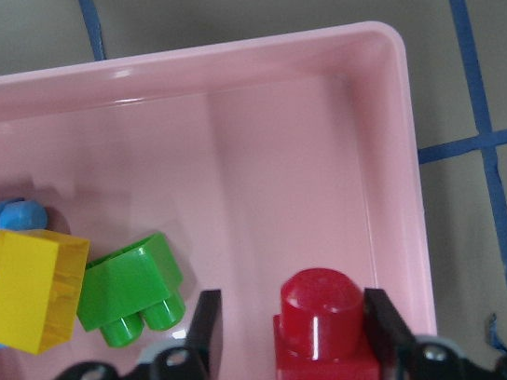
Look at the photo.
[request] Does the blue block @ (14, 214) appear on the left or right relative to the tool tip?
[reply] left
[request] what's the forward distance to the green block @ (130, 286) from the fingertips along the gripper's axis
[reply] 4.3 inches
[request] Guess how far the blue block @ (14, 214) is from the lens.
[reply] 11.0 inches
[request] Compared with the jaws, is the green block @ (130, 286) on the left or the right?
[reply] left
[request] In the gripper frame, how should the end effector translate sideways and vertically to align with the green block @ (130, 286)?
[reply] left: 3.7 inches, down: 1.4 inches
